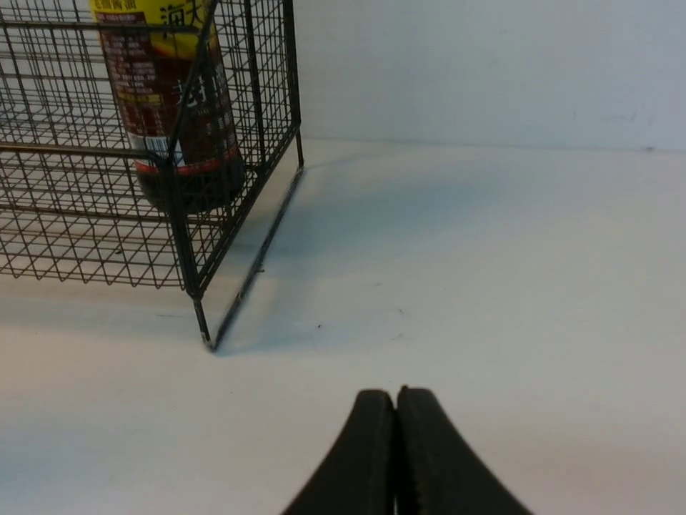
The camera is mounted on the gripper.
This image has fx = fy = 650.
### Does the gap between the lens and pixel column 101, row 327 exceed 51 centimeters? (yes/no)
no

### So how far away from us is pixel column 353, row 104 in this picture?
57.3 centimeters from the camera.

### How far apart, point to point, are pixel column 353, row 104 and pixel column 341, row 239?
Straight line: 16.7 centimeters.

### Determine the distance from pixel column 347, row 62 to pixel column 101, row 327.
roughly 29.9 centimeters

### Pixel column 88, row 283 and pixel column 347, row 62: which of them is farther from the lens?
Pixel column 347, row 62, it's more distant.

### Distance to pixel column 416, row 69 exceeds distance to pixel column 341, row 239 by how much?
8.3 centimeters, approximately.

